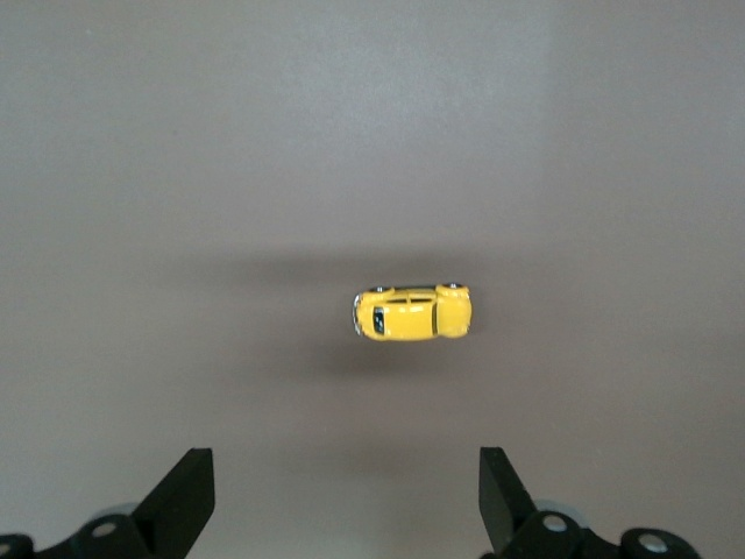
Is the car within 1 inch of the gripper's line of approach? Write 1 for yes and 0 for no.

0

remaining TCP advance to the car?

approximately 9.2 inches

